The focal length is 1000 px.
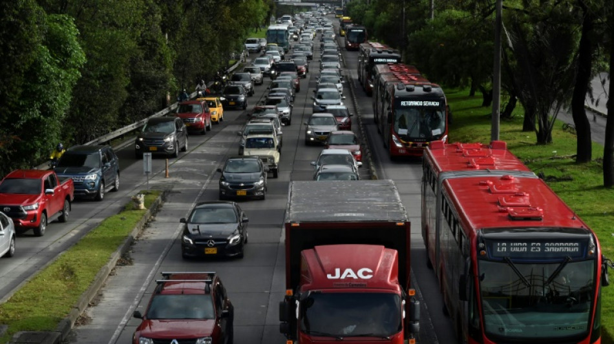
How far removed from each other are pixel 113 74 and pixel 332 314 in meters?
38.4

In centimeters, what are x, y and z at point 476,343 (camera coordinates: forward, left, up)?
(1661, -280, -285)

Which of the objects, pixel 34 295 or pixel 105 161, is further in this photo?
pixel 105 161

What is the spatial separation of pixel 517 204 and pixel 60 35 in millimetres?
27521

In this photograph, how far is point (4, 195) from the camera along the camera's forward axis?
30.5 m

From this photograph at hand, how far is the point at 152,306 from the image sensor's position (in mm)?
18781

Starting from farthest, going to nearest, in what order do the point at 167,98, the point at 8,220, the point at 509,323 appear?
the point at 167,98
the point at 8,220
the point at 509,323

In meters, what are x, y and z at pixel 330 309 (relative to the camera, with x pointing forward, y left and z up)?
(15.84, -0.37, -2.17)

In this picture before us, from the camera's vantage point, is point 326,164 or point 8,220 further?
point 326,164

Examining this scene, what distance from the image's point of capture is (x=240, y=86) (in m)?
71.3

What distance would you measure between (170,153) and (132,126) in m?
9.22

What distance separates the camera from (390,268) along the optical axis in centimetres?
1645

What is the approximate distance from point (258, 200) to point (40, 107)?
9.55 meters

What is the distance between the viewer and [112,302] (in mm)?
23922

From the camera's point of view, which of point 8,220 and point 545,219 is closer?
point 545,219

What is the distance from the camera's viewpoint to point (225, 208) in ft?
96.1

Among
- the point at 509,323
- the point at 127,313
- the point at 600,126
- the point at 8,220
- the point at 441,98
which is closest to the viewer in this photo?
the point at 509,323

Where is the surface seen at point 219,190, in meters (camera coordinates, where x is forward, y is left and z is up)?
(38.66, 3.37, -0.72)

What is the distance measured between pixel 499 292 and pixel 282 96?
48.4 meters

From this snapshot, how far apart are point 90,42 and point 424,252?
27.4 m

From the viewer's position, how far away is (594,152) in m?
43.7

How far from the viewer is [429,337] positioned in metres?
20.6

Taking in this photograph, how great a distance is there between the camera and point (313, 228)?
59.1ft
